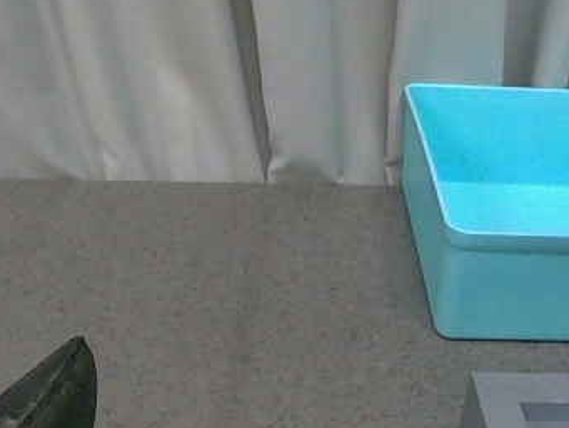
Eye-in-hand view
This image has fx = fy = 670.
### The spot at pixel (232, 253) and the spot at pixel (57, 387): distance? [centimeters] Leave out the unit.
48.5

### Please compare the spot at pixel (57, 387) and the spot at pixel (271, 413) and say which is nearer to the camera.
spot at pixel (57, 387)

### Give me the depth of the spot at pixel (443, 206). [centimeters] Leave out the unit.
43.8

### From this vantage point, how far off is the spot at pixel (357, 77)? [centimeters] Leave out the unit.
62.4

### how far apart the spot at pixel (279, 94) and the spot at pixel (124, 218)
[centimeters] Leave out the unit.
18.0

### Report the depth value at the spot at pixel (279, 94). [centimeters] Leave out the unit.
59.5

